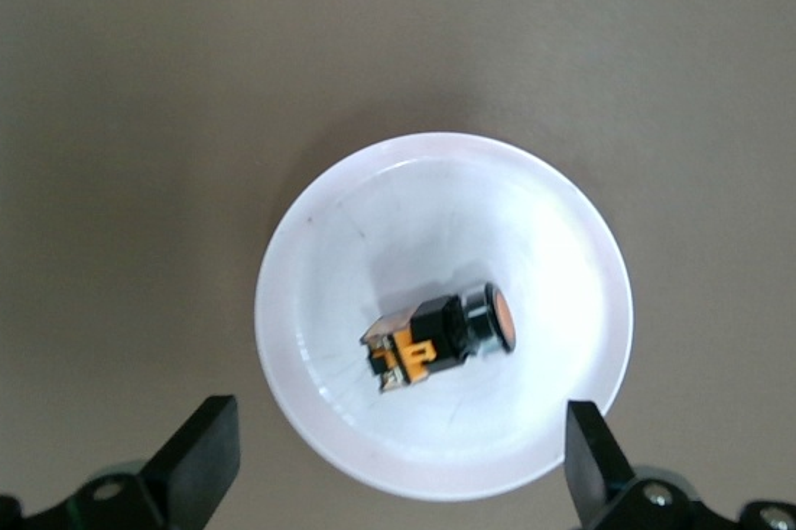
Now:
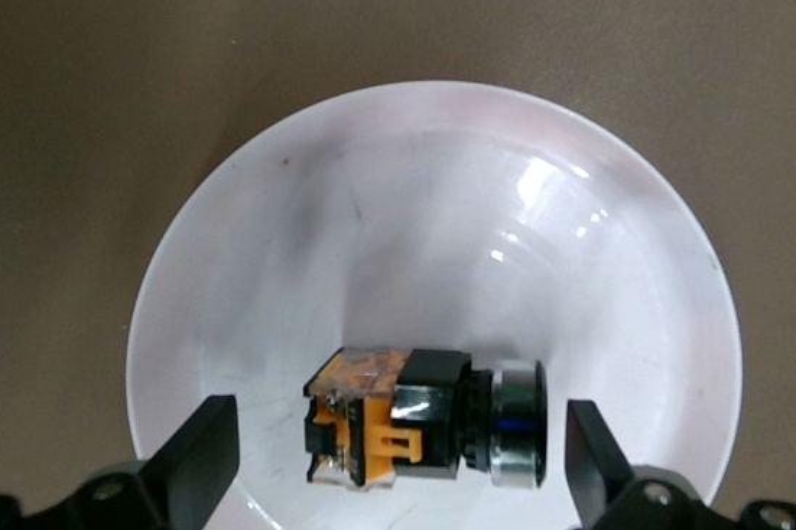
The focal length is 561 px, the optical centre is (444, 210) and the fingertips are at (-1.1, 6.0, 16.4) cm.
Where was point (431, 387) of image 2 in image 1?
[429, 317]
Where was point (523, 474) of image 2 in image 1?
[495, 347]
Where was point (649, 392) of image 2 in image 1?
[569, 280]
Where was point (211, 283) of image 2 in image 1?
[294, 304]
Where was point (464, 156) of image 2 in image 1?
[412, 179]
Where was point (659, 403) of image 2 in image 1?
[578, 286]
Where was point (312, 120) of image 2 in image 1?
[316, 190]
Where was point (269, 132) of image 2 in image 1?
[294, 206]
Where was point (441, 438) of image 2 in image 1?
[442, 341]
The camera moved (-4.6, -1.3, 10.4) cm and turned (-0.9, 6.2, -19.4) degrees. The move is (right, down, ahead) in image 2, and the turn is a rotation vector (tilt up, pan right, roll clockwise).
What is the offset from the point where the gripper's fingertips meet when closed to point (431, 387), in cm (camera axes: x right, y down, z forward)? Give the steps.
In image 1: (429, 317)
Lens distortion: small
With the camera's turn undone = (429, 317) rotated by (0.9, -6.2, 19.4) degrees = (335, 288)
Parallax in y = 288 - 387 = -99 px
Pixels from centre = 288 - 210 = 78 px
Depth = (focal length × move down - pixels from centre × move ahead) / parallax = (561 × (-1.3) - 78 × 10.4) / (-99) = (-729.3 - 811.2) / (-99) = -1540.5 / (-99) = 15.6 cm
Right of the camera = (x - centre x) × depth / focal length = (431 - 444) × 15.6 / 561 = -0.4 cm
Down from the camera = (y - centre y) × depth / focal length = (387 - 210) × 15.6 / 561 = 4.9 cm
Offset = (right, down, depth) - fingertips = (-0.4, 4.9, 15.6) - (-1.1, 6.0, 16.4) = (0.7, -1.1, -0.8) cm
Between the fingers? maybe
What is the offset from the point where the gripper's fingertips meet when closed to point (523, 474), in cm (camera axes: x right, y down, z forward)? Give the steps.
In image 1: (495, 347)
Lens distortion: small
With the camera's turn undone = (495, 347) rotated by (0.9, -6.2, 19.4) degrees = (389, 337)
Parallax in y = 337 - 474 = -137 px
Pixels from centre = 337 - 210 = 127 px
Depth = (focal length × move down - pixels from centre × move ahead) / parallax = (561 × (-1.3) - 127 × 10.4) / (-137) = (-729.3 - 1320.8) / (-137) = -2050.1 / (-137) = 15.0 cm
Right of the camera = (x - centre x) × depth / focal length = (523 - 444) × 15.0 / 561 = 2.1 cm
Down from the camera = (y - centre y) × depth / focal length = (474 - 210) × 15.0 / 561 = 7.1 cm
Offset = (right, down, depth) - fingertips = (2.1, 7.1, 15.0) - (-1.1, 6.0, 16.4) = (3.2, 1.1, -1.4) cm
Between the fingers? maybe
